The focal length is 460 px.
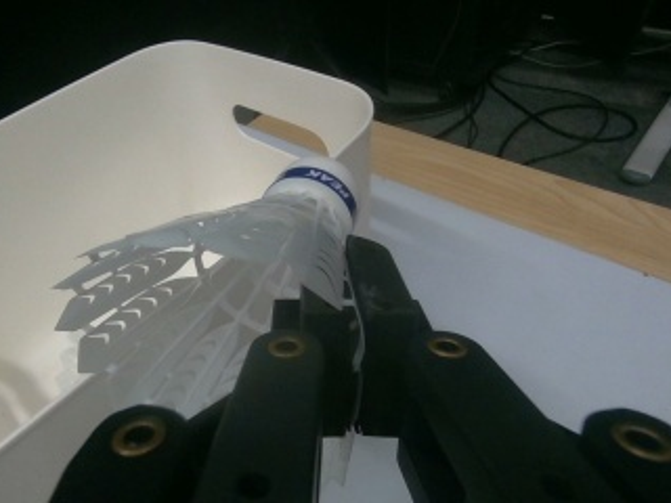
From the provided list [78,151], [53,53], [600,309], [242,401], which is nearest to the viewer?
[242,401]

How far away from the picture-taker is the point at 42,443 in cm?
12.6

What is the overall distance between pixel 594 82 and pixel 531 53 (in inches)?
10.57

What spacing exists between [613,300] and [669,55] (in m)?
1.762

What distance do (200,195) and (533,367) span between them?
10.41 inches

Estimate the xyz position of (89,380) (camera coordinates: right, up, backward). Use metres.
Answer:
(-0.070, -0.036, -0.123)

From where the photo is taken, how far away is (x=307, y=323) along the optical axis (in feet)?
0.267

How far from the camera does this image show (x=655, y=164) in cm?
125.4

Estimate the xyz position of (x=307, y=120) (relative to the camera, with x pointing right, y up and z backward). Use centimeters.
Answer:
(-1.7, 7.5, -26.2)

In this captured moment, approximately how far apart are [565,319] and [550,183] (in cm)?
15.8

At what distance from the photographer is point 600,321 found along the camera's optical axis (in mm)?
296

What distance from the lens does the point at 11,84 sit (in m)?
0.876

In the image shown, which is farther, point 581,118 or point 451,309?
point 581,118

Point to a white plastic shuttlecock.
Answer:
(271, 237)

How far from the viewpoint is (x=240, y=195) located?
13.65 inches

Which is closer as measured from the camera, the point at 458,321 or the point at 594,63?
the point at 458,321

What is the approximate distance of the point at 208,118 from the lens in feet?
1.033

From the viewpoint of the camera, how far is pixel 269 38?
1373 millimetres
